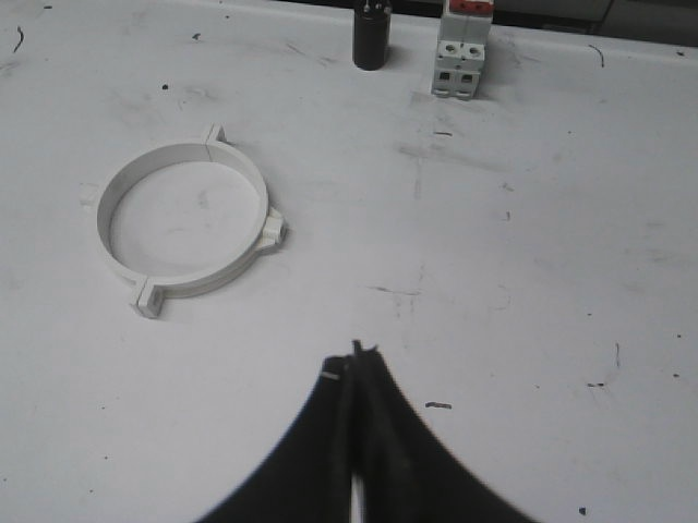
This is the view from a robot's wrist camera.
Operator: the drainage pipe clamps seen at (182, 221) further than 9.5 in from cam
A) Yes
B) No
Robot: A) Yes
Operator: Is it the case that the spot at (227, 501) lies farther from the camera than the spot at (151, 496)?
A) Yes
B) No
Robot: B) No
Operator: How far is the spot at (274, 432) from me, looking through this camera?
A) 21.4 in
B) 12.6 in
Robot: B) 12.6 in
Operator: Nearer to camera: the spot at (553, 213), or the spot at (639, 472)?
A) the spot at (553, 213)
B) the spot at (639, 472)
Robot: B) the spot at (639, 472)
